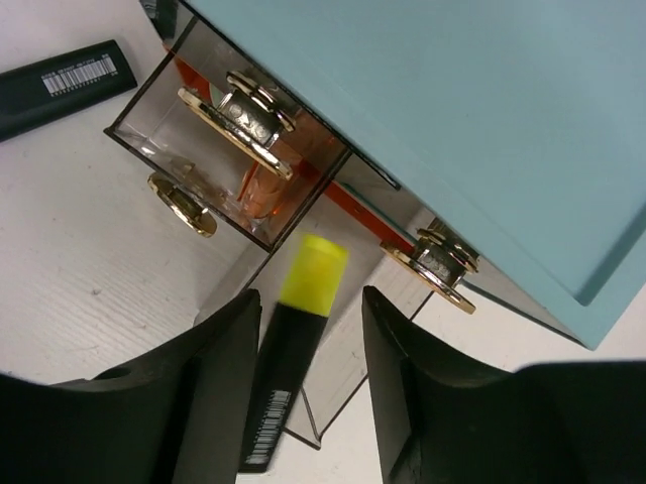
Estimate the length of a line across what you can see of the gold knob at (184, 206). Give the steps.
Real size ≈ 3.8 cm
Endpoints: (148, 178), (215, 231)
Apparent size = √((215 - 148)² + (231 - 178)²) = 85 px
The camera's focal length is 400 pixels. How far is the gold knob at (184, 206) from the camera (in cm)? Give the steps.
Depth = focal length × real size / apparent size = 400 × 3.8 / 85 = 17.9 cm
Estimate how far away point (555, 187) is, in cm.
10.9
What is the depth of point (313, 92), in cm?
8.8
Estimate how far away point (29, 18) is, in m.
0.192
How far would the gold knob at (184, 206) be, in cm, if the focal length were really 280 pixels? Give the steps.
Depth = focal length × real size / apparent size = 280 × 3.8 / 85 = 12.5 cm
